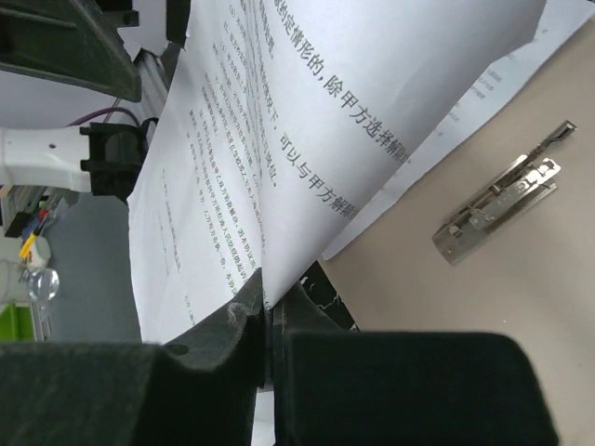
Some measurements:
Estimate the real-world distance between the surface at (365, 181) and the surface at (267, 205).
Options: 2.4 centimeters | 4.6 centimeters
2.4 centimeters
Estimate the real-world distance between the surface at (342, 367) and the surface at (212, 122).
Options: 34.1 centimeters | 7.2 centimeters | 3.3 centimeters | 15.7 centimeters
15.7 centimeters
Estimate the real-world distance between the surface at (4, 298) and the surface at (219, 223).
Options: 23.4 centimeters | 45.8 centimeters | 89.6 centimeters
89.6 centimeters
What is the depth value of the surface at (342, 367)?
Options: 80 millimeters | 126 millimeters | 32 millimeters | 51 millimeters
32 millimeters
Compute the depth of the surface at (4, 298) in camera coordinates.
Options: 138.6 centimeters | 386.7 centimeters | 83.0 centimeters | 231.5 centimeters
83.0 centimeters
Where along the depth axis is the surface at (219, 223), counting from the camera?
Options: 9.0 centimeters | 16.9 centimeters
16.9 centimeters
